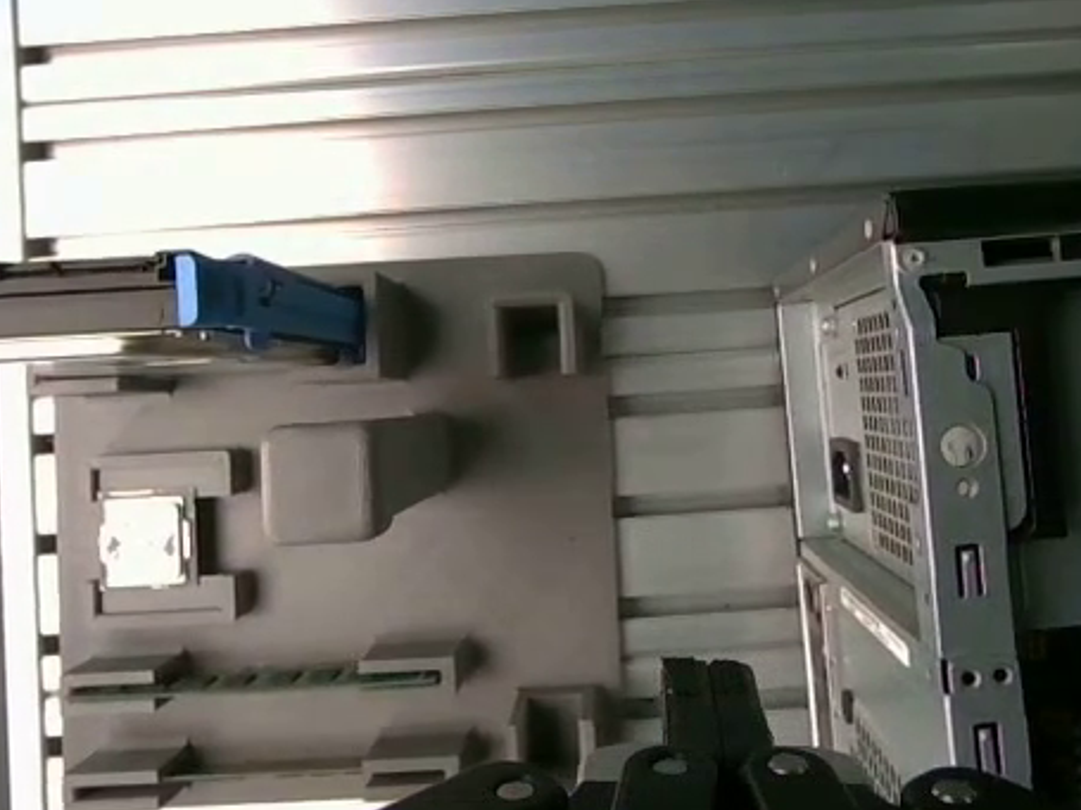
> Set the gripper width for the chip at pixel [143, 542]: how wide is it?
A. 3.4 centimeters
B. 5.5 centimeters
A
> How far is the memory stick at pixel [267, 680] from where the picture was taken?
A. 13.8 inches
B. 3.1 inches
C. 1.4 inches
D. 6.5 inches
A
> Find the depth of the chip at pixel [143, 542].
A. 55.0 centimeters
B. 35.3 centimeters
B
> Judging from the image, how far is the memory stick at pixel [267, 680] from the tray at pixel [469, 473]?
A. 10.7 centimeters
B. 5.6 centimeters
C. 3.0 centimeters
A
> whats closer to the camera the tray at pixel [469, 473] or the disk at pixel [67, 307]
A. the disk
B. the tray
A
